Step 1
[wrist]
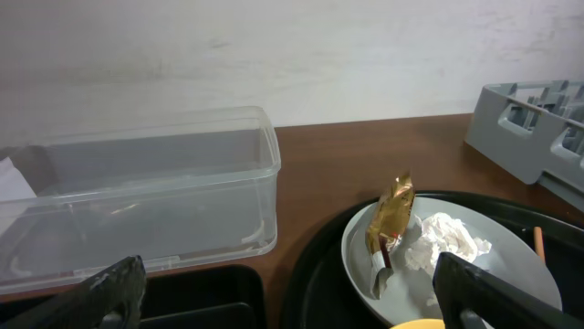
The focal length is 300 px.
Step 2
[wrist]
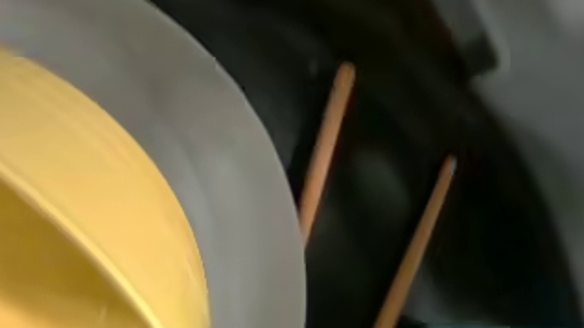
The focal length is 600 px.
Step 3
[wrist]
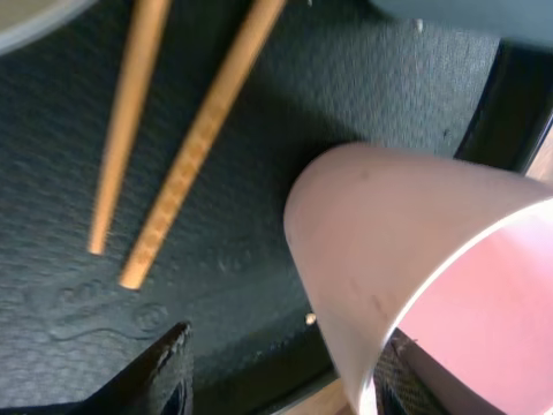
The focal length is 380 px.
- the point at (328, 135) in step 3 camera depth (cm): 15
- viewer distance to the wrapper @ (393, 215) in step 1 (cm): 32
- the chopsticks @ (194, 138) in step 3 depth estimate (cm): 13
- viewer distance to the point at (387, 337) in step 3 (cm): 8
